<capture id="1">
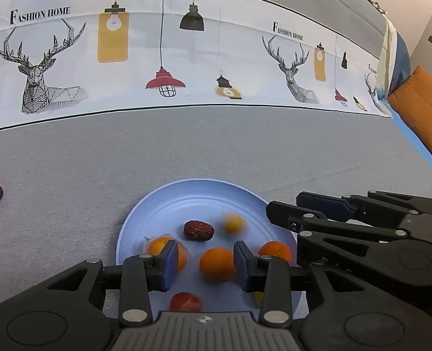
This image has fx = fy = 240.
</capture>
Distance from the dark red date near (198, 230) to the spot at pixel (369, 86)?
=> About 1.109 m.
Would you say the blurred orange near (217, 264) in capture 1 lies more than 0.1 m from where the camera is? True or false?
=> True.
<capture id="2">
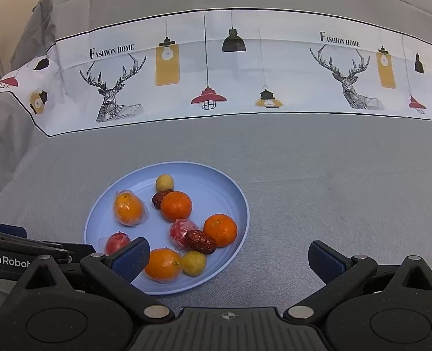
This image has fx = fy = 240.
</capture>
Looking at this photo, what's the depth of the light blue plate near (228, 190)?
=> About 0.318 m.
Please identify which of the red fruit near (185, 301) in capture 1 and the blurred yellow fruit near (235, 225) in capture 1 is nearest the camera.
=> The red fruit.
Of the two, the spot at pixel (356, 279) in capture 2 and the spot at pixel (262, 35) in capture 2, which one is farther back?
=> The spot at pixel (262, 35) in capture 2.
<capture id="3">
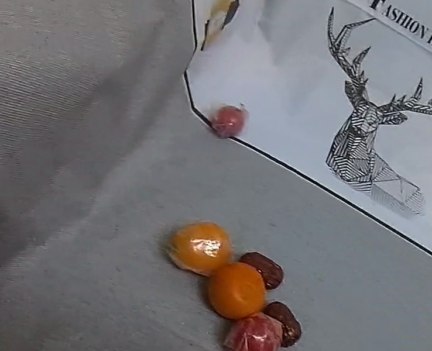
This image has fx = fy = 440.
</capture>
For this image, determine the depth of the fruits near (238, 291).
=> About 0.274 m.
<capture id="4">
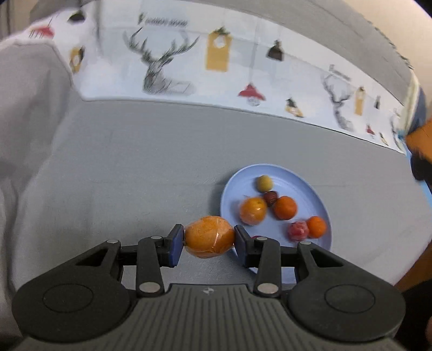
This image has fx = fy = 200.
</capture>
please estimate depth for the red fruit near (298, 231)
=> About 0.269 m.
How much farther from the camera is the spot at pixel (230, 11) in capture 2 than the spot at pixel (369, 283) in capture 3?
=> 0.175 m.
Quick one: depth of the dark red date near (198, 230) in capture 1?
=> About 0.246 m.
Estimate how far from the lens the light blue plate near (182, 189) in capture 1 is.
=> About 0.277 m.
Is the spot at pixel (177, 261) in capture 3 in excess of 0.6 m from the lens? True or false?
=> False.
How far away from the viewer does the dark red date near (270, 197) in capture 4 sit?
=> About 0.301 m.
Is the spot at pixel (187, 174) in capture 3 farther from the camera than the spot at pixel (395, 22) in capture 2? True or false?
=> False.
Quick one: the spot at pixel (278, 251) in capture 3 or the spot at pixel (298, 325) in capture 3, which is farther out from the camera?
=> The spot at pixel (278, 251) in capture 3.
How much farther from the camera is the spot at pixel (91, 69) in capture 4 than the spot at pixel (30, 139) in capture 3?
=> 0.157 m.
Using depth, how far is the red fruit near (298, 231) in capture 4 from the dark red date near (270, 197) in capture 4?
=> About 0.068 m.
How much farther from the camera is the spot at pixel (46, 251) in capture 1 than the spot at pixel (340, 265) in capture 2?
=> 0.102 m.
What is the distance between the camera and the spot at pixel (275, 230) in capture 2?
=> About 0.283 m.
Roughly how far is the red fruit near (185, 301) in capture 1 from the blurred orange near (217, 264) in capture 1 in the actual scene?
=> About 0.049 m.
